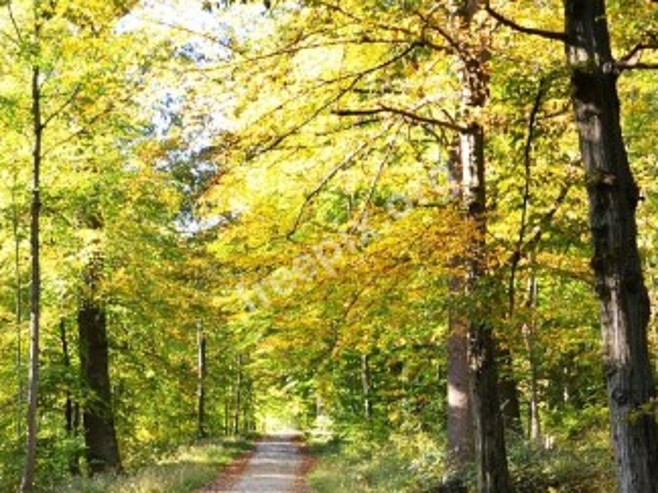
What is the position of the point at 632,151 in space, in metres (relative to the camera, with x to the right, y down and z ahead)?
(5.39, -1.68, 16.49)

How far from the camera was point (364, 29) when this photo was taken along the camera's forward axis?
10.9 meters

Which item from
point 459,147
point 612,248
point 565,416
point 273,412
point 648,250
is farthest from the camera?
point 273,412

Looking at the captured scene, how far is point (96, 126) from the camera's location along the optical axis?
19.1 meters

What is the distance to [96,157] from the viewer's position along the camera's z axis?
747 inches

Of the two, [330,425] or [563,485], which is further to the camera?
[330,425]

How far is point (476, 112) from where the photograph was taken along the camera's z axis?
11.0 metres

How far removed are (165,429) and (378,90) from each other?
32618 mm

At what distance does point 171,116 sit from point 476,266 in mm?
4568

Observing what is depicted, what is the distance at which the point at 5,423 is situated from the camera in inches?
1069

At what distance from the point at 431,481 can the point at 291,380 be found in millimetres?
25464

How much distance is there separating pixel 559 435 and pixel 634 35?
14920 mm

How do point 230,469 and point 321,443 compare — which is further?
point 321,443

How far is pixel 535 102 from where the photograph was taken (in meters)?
8.92

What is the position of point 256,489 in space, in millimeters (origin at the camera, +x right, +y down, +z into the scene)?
(-1805, 6216, 23811)

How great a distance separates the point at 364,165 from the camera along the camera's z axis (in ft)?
43.3

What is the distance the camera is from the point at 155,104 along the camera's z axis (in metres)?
12.5

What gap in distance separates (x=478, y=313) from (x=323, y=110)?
9.96 ft

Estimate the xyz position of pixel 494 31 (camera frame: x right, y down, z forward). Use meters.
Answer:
(1.91, -2.45, 10.87)

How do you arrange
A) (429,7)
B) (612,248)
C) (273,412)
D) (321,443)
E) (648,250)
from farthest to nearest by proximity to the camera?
(273,412), (321,443), (648,250), (429,7), (612,248)

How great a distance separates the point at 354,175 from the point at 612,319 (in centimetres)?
634

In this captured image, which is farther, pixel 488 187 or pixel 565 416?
pixel 565 416

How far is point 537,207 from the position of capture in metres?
12.7
